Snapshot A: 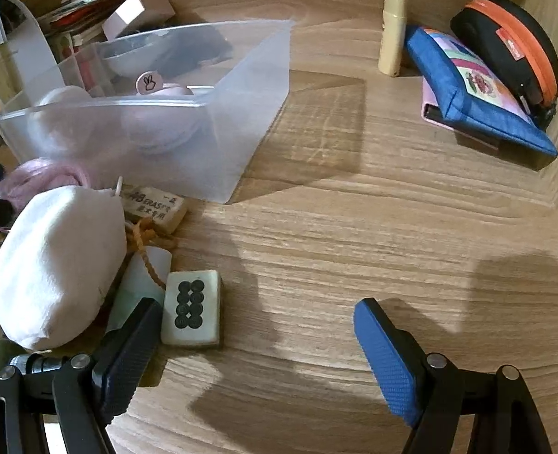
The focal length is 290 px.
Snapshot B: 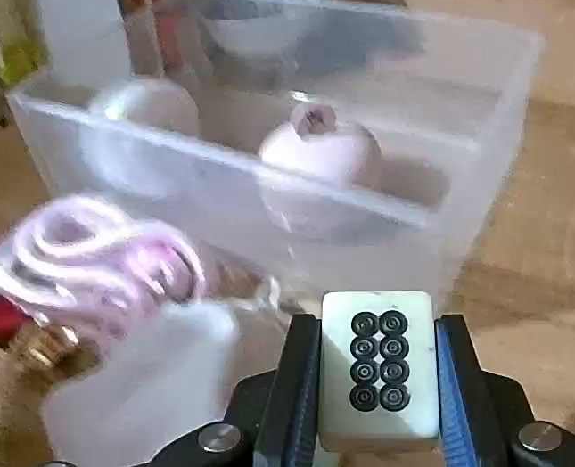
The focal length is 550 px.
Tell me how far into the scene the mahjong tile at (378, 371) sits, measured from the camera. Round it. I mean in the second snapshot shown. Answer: It's 4 inches away.
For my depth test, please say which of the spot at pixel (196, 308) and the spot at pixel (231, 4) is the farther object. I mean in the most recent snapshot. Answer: I think the spot at pixel (231, 4).
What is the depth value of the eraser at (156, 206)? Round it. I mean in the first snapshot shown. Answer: Looks like 6 inches.
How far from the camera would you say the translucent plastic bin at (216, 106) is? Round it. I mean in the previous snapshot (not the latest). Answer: The depth is 5 inches.
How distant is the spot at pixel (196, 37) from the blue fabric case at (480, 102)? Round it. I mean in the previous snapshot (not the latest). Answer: The distance is about 10 inches.
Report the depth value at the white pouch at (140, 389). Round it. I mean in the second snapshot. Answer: I'd say 6 inches.
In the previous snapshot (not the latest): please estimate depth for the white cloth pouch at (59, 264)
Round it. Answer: About 3 inches.
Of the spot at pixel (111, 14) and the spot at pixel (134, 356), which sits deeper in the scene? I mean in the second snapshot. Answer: Farther: the spot at pixel (111, 14)
